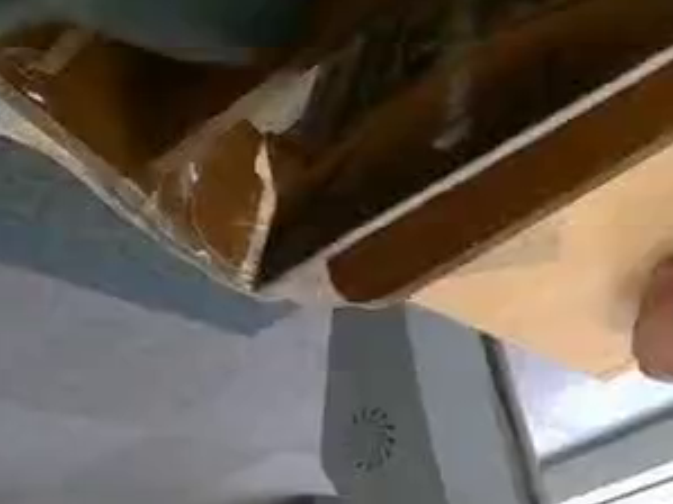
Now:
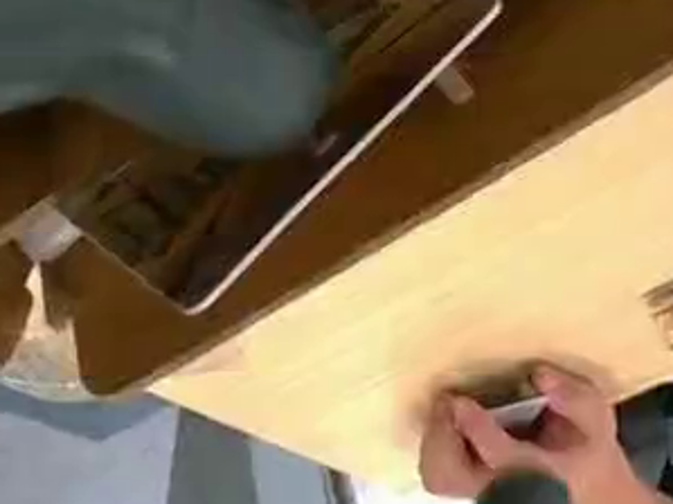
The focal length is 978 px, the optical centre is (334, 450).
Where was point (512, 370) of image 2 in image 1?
out of view
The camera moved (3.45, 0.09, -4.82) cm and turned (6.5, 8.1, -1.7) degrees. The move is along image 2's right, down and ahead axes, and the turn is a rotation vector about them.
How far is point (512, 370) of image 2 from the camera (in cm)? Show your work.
Same point in image 1: out of view, so can't triangulate
Depth by eye ≈ 55.7 cm
